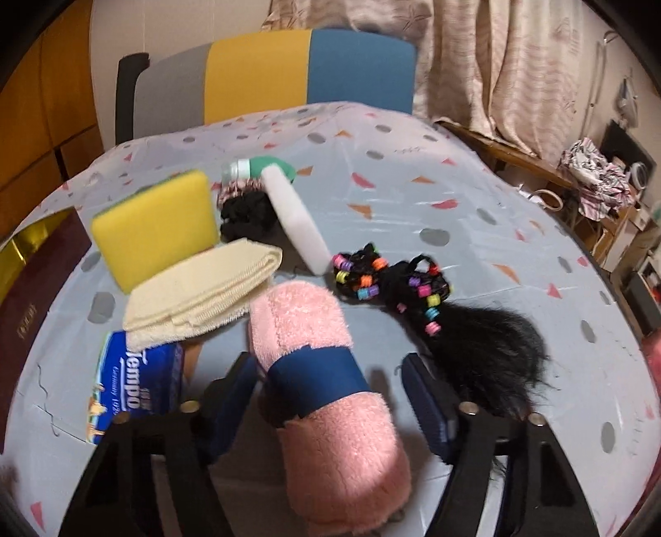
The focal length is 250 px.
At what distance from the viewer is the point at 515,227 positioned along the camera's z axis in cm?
27.0

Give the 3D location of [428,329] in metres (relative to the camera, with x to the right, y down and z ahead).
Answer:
(0.059, 0.025, 0.142)

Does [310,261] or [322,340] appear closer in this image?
[322,340]

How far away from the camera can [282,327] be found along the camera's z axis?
0.389 ft

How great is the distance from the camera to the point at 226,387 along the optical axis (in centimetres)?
8.2

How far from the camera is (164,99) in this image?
624 millimetres

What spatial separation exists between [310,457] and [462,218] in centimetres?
26.8

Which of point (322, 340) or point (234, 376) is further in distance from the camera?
point (322, 340)

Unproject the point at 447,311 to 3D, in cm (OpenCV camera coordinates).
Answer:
(7.3, 1.4, 14.5)

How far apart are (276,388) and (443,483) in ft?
0.33

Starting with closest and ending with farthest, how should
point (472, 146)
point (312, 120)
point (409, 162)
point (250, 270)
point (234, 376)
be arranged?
point (234, 376)
point (250, 270)
point (409, 162)
point (312, 120)
point (472, 146)

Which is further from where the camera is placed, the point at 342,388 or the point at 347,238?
the point at 347,238

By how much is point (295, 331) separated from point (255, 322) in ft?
0.08

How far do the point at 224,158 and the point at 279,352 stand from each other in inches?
17.42

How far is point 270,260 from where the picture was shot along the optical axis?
0.14m

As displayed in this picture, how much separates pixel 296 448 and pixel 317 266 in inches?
4.93

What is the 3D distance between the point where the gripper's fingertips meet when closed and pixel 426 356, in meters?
0.06

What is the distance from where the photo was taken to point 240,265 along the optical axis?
0.14 metres

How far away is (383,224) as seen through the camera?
0.24m

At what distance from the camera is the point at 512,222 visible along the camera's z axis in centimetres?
27.8

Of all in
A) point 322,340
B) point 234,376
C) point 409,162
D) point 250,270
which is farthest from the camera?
point 409,162

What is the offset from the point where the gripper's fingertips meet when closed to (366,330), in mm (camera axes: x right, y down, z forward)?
(23, -9, 32)

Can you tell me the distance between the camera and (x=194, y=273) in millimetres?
152

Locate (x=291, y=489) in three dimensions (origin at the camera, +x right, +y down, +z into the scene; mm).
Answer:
(-15, 81, 78)

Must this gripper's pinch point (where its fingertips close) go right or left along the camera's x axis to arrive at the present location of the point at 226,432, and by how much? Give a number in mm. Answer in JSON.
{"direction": "left", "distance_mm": 36}

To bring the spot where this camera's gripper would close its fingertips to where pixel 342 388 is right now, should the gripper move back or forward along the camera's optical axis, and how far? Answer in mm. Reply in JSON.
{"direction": "back", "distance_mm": 31}
